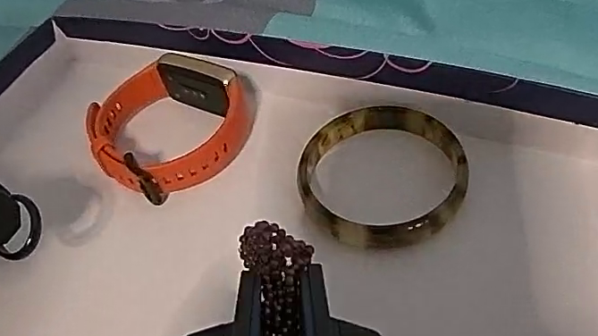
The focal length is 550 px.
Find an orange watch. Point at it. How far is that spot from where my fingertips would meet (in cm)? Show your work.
Where the fingertips would meet: pixel (279, 302), depth ~ 12.9 cm
Orange watch: pixel (210, 88), depth ~ 22.6 cm
Forward = object depth - fingertip depth = 22.6 - 12.9 = 9.7 cm
Right of the fingertips ~ -2.8 cm
Down from the fingertips ~ -6.3 cm
Total distance = sqrt(forward**2 + right**2 + down**2) = sqrt(9.7**2 + (-2.8)**2 + (-6.3)**2) = 11.9 cm
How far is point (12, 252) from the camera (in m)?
0.196
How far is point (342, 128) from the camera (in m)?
0.214
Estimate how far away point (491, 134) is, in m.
0.199
